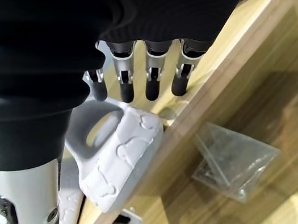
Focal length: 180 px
Input: Along the viewing direction, how far away is the point at <165, 40>? Measure in centimeters. Roughly is fine. Reply in plain English.
Output: It's 8 centimeters away.
Input: From where this photo was taken, how far away is the point at <125, 144>? Measure in centimeters. Roughly is fine. Reply in plain English.
Output: 12 centimeters or so.
Input: Can you estimate how far the point at <165, 40> is from the point at <243, 54>? Measure in centimeters. Roughly is fine. Reply in plain English.
Output: ~8 centimeters
Input: Work out how far the point at <129, 176> is from the camera's viewpoint. Measure in centimeters. Roughly is fine. Reply in plain English.
Output: 12 centimeters.
